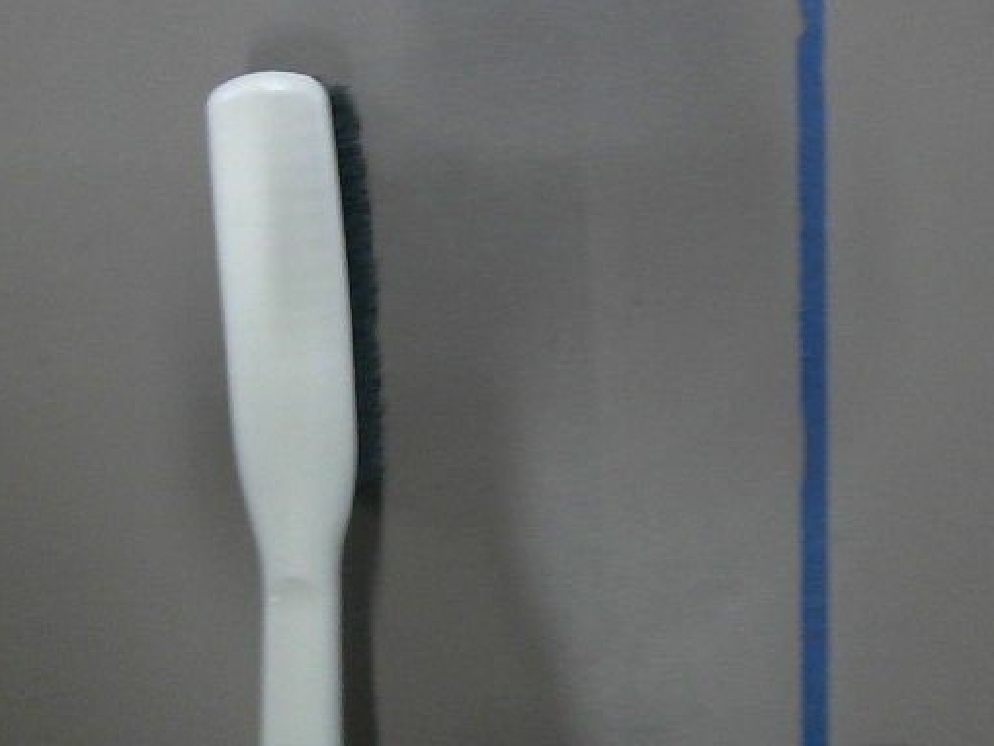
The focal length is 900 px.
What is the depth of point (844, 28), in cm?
32.7
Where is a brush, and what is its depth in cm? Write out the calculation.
Position in the image: (284, 131)
Edge pixels: (232, 413), (378, 403)
Size in the image = sqrt((378 - 232)^2 + (413 - 403)^2) = 146 px
Physical size ≈ 5.3 cm
Distance from the camera = focal length * physical size / size in the image = 900 * 5.3 / 146 = 32.7 cm
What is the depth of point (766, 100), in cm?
33.0
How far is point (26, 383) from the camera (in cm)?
35.0
